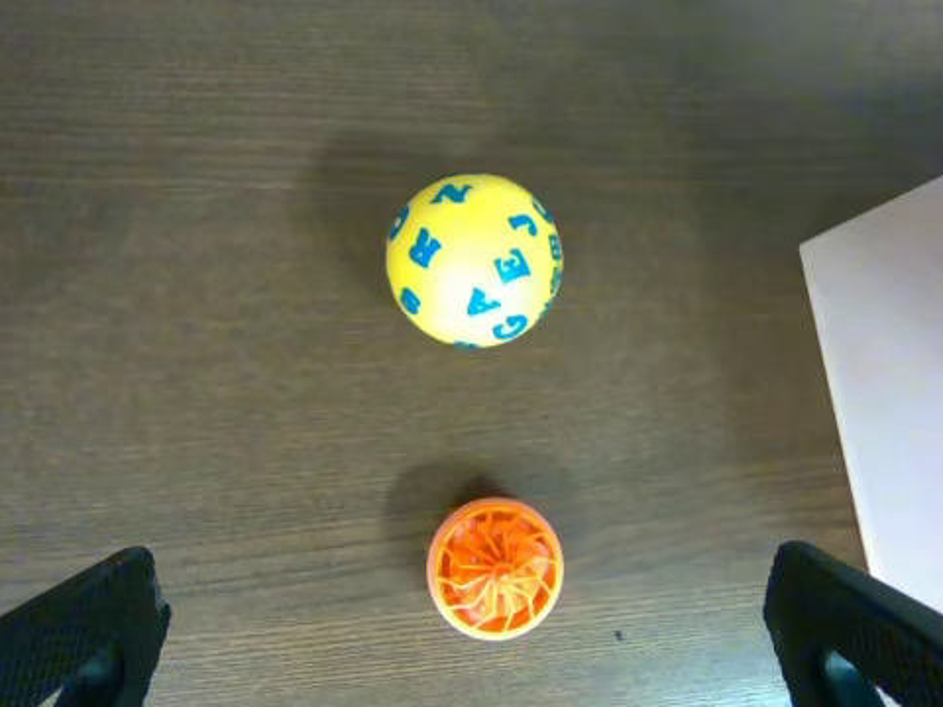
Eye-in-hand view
the orange disc seen at (494,560) z-depth (inches): 9.3
spatial distance the orange disc seen at (494,560) to the yellow ball seen at (476,264) (inches): 4.3
the orange disc seen at (494,560) physical width (inches): 2.0
